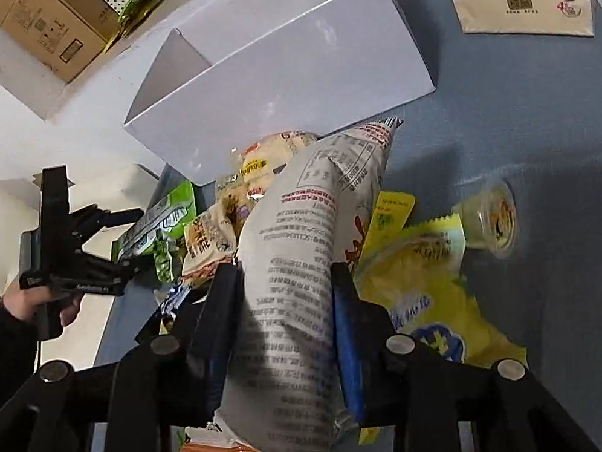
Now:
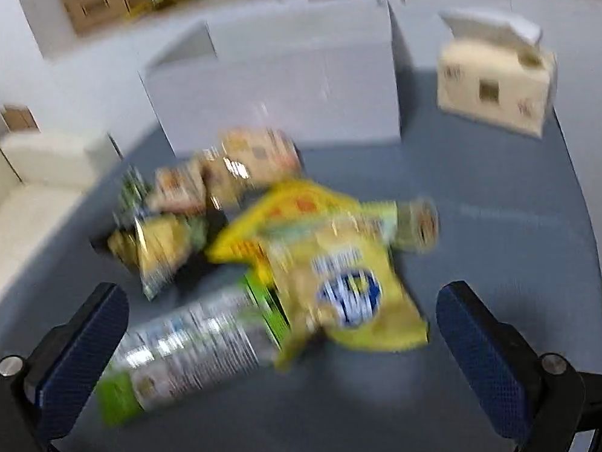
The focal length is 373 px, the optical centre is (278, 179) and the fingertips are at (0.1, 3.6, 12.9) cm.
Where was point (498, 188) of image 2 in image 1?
[568, 124]
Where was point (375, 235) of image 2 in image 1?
[442, 257]
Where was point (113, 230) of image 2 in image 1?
[157, 315]
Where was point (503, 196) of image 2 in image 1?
[577, 134]
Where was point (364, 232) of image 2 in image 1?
[428, 255]
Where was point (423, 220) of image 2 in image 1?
[497, 217]
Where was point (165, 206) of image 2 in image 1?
[196, 269]
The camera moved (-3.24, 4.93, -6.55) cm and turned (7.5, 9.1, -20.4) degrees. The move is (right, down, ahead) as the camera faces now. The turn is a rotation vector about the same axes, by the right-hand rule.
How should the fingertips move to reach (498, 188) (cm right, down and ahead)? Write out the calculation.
In image 1: (568, 124)
Lens distortion: too large to triangulate
Depth by eye ≈ 29.9 cm
Right of the camera ≈ 20.2 cm
Down from the camera ≈ 0.9 cm
Offset = (right, down, depth) - fingertips = (20.2, 0.9, 29.9) - (0.1, 3.6, 12.9) = (20.1, -2.7, 17.0) cm
Between the fingers? no
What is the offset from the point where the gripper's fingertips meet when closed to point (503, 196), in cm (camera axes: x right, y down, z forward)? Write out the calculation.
In image 1: (577, 134)
Lens distortion: too large to triangulate
Depth by eye ≈ 29.0 cm
Right of the camera ≈ 20.2 cm
Down from the camera ≈ 1.5 cm
Offset = (right, down, depth) - fingertips = (20.2, 1.5, 29.0) - (0.1, 3.6, 12.9) = (20.1, -2.1, 16.1) cm
Between the fingers? no
